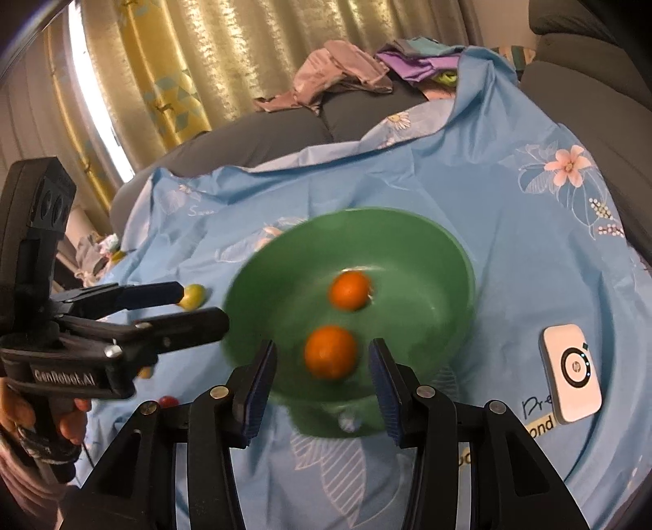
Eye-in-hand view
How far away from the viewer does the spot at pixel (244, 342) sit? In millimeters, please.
202 mm

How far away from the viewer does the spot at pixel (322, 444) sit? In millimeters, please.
167 mm

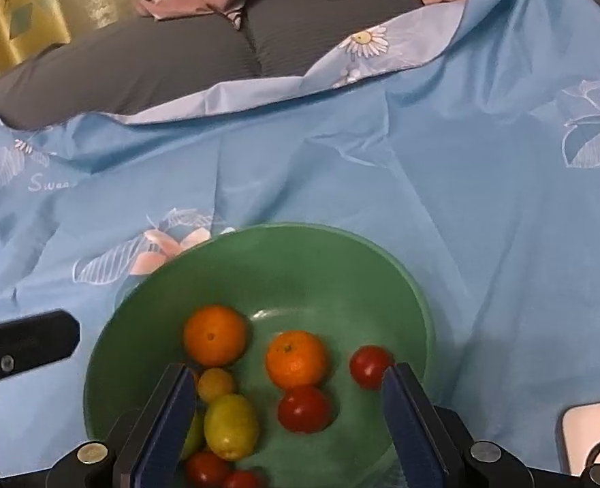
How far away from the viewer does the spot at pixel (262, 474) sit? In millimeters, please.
230 mm

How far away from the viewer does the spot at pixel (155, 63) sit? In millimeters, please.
580 mm

